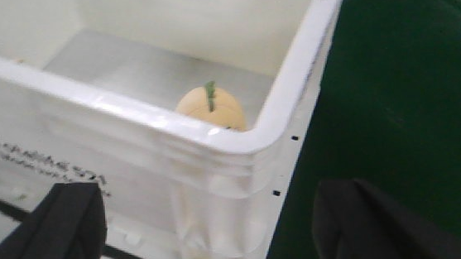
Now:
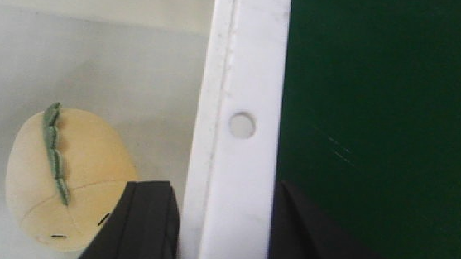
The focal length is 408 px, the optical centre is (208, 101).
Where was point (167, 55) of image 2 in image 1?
[281, 5]
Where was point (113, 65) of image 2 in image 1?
[239, 7]
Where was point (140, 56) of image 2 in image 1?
[260, 3]
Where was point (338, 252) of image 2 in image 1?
on the gripper
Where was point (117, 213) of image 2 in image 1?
on the gripper
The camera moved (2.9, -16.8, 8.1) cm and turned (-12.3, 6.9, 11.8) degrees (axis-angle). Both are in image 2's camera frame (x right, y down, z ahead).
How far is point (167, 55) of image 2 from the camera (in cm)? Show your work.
In image 1: (281, 5)
Lens distortion: small
With the camera's turn undone = (281, 5) rotated by (12.3, -6.9, -11.8) degrees = (203, -101)
Parallax in y = -101 - 55 = -156 px
Pixels from centre = -101 - 101 = -202 px
Depth = (focal length · move down - pixels from centre · move ahead) / parallax = (408 · (-16.8) - (-202) · 8.1) / (-156) = (-6854.4 - (-1636.2)) / (-156) = -5218.2 / (-156) = 33.4 cm
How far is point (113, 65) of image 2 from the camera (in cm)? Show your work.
In image 1: (239, 7)
Lens distortion: small
With the camera's turn undone = (239, 7) rotated by (12.3, -6.9, -11.8) degrees = (159, -91)
Parallax in y = -91 - 65 = -156 px
Pixels from centre = -91 - 101 = -192 px
Depth = (focal length · move down - pixels from centre · move ahead) / parallax = (408 · (-16.8) - (-192) · 8.1) / (-156) = (-6854.4 - (-1555.2)) / (-156) = -5299.2 / (-156) = 34.0 cm
